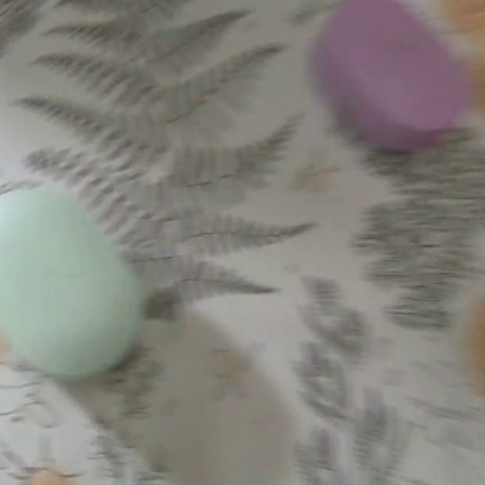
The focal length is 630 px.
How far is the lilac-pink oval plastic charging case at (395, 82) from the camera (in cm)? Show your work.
Real size ≈ 5.5 cm
Edge pixels: (329, 21), (446, 130)
Size in the image = √((446 − 329)² + (130 − 21)²) = 160 px
Distance from the camera = focal length × real size / size in the image = 630 × 5.5 / 160 = 21.7 cm
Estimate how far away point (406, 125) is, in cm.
20.8
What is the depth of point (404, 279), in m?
0.22
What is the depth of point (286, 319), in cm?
20.7
